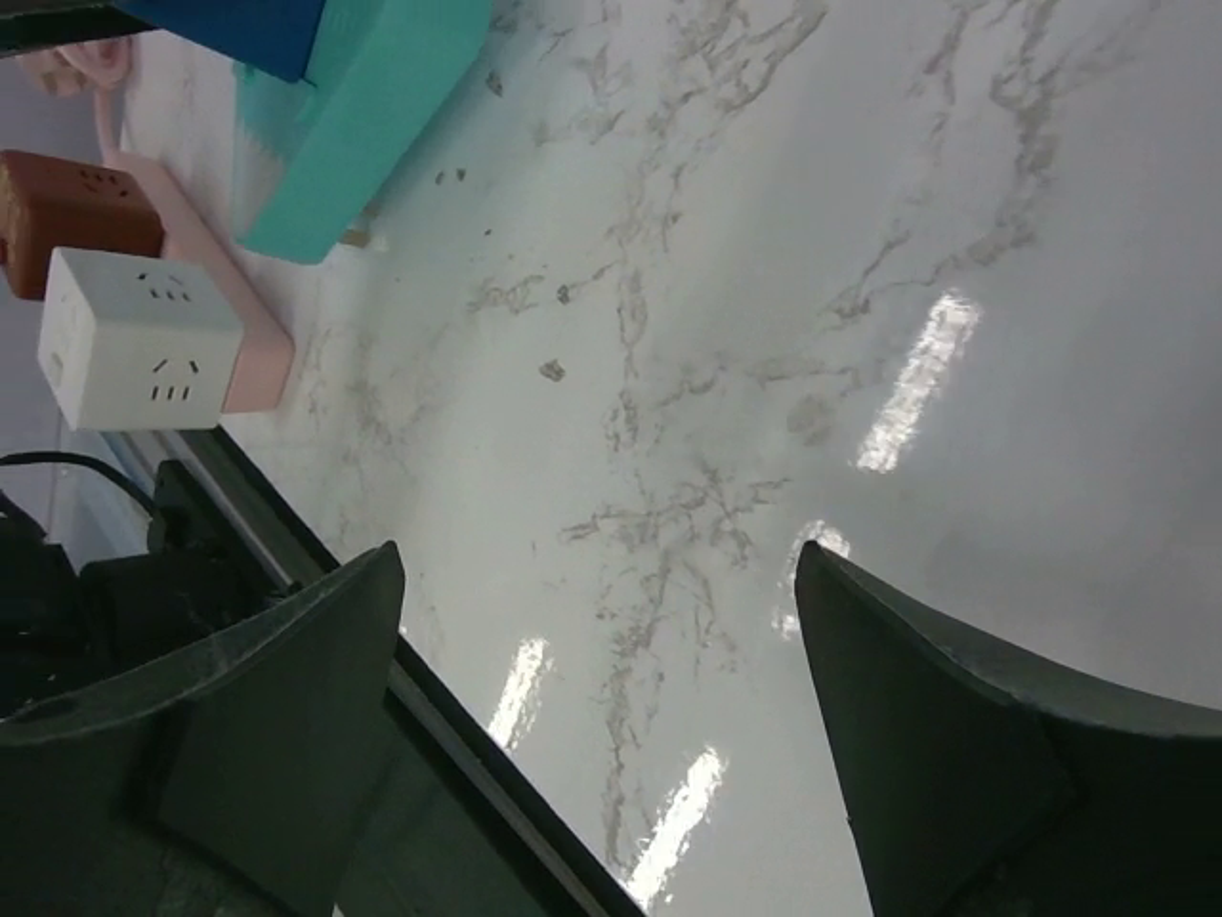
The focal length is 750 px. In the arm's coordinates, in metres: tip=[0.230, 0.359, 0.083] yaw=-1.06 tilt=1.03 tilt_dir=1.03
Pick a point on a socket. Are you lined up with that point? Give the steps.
Socket: pixel (142, 335)
Going straight down, the gripper lands at: (767, 529)
Error right in the image: about -0.241 m
Error up in the image: about 0.069 m
Image right, in the arm's axes = (cos(yaw), sin(yaw)) = (cos(-1.06), sin(-1.06)) = (0.489, -0.872)
Image up, in the arm's axes = (-sin(yaw), cos(yaw)) = (0.872, 0.489)
Move = error right * image right + error up * image up = -0.241 * (0.489, -0.872) + 0.069 * (0.872, 0.489) = (-0.058, 0.244) m
New position = tip + move = (0.230, 0.359) + (-0.058, 0.244) = (0.172, 0.603) m
Length of the move = sqrt((-0.058)^2 + 0.244^2) = 0.251 m
Lined up (within 0.02 m)? 0.251 >= 0.02, so no
